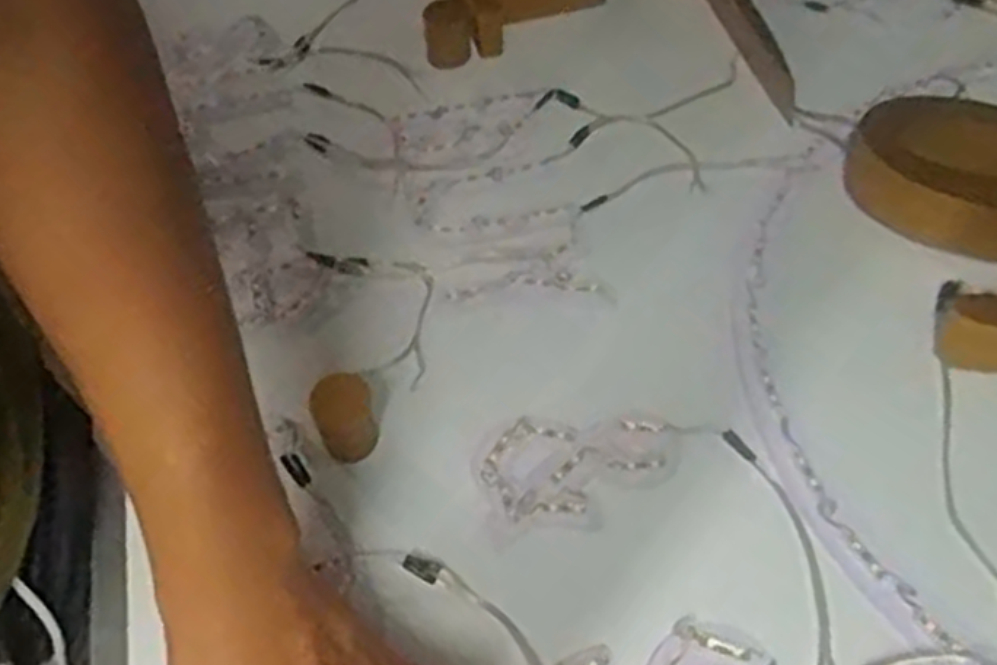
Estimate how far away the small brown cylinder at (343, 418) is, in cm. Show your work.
Edge pixels: (343, 371), (343, 464)
True size ≈ 5.1 cm
Apparent size = 464 − 371 = 93 px
Focal length ≈ 1000 px
Depth = focal length × true size / apparent size = 1000 × 5.1 / 93 = 54.8 cm
